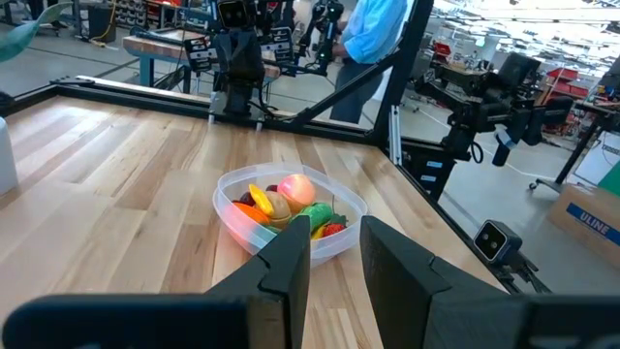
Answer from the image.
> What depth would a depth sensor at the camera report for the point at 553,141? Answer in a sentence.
The camera sees the point at 553,141 at a depth of 4.996 m.
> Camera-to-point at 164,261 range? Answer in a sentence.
From the viewpoint of this photo, the point at 164,261 is 0.315 m away.
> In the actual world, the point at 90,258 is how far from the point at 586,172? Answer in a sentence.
Going straight from the point at 90,258 to the point at 586,172 covers 4.844 m.
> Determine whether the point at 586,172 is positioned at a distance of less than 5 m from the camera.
yes
